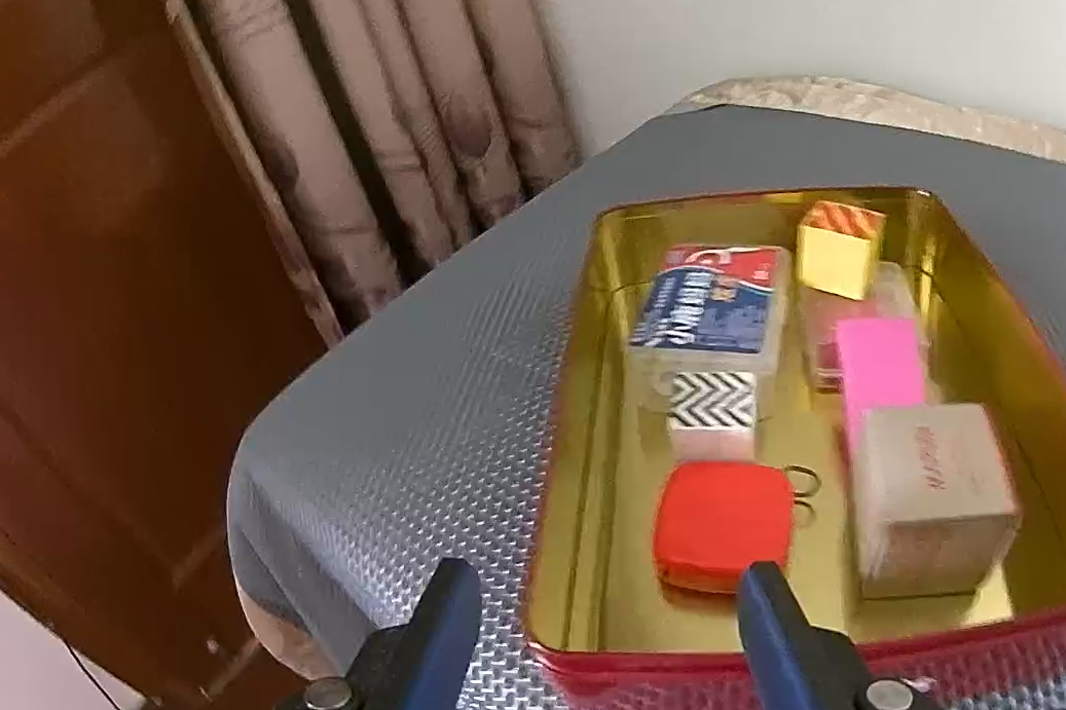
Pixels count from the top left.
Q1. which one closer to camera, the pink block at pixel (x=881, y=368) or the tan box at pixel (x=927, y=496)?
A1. tan box

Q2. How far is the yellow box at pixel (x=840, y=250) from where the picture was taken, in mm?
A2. 251

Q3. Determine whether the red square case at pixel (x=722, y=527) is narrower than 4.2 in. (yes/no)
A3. yes

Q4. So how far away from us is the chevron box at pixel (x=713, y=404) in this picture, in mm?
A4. 221

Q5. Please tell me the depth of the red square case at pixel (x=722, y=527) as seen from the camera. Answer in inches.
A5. 7.8

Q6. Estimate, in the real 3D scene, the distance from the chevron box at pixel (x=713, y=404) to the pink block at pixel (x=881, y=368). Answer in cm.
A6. 6.5

